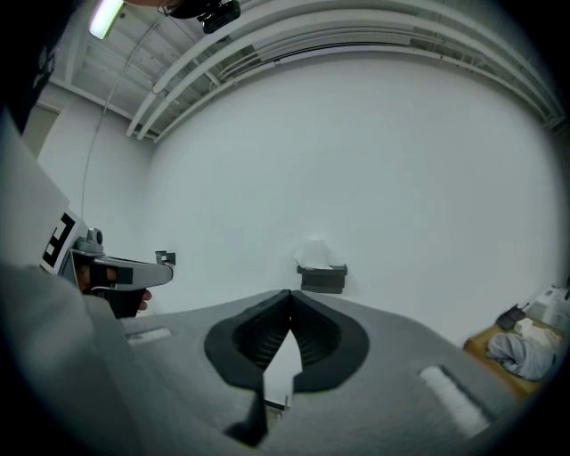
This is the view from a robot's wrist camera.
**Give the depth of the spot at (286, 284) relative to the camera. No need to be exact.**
~54cm

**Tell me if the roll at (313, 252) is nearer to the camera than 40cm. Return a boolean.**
false

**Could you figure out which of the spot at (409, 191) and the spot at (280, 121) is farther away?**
the spot at (280, 121)

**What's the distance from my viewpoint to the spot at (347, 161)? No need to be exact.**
~50cm

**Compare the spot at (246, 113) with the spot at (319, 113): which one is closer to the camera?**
the spot at (319, 113)

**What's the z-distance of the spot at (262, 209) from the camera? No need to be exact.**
~61cm

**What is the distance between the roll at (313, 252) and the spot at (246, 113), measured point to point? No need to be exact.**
~97cm

